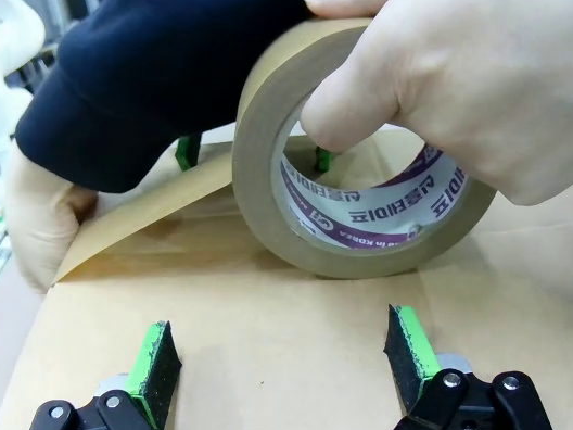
Query: How far away does point (297, 274) sit from the point where this was shot? Tell me briefly.
Result: 18.4 centimeters or so.
Query: Is point (398, 272) in front of point (537, 410), as seen from the camera? True or false?
Result: false
Query: Point (398, 272) is how far from point (366, 316)? Tell me briefly.
Result: Roughly 4.1 centimeters.
Query: Along the camera's viewing axis, how much farther is point (366, 316) than point (284, 84)? Answer in a sentence.
Result: It's 2.1 centimeters deeper.
Query: Work out how far point (486, 283) is from the camera's viewpoint. Tell me briefly.
Result: Maybe 15.8 centimeters.
Query: So how far is point (537, 410) from point (339, 362)? Answer in a sentence.
Result: I get 7.5 centimeters.
